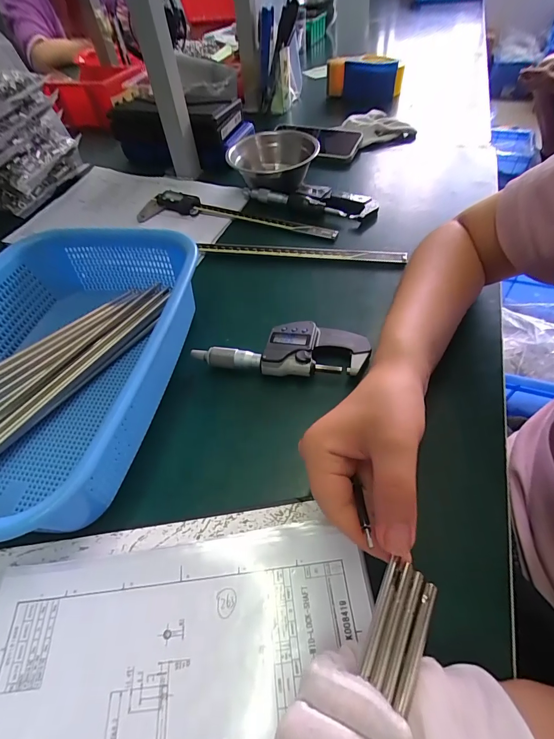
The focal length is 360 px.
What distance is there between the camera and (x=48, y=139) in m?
0.526

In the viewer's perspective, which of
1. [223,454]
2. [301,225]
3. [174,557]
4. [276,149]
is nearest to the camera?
[174,557]

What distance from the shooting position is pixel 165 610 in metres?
0.204

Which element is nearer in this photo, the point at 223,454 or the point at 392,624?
the point at 392,624

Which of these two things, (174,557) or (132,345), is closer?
(174,557)

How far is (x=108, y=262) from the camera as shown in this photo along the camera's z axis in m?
0.384

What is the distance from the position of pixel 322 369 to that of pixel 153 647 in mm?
219

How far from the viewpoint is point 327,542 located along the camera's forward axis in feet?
0.709

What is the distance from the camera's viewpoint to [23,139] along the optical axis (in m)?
0.495

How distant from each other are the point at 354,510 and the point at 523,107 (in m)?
2.705

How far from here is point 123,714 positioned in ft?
0.589

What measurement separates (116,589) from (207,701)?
0.252ft

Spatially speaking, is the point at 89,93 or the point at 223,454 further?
the point at 89,93

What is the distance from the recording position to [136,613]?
205 mm

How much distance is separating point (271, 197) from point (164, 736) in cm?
51.1

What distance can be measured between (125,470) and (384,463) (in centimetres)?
19.5

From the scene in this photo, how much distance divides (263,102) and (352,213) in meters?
0.447

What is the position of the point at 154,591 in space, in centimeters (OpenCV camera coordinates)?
(-7.1, 12.9, 21.0)

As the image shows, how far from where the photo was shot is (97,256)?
1.246ft

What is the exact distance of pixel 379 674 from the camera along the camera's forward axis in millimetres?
152

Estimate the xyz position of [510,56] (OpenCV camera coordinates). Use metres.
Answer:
(1.218, -1.633, 1.886)

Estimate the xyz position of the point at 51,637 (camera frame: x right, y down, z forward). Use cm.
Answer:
(-12.5, 14.9, 20.1)

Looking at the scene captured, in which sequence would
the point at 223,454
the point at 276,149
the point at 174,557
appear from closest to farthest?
the point at 174,557
the point at 223,454
the point at 276,149
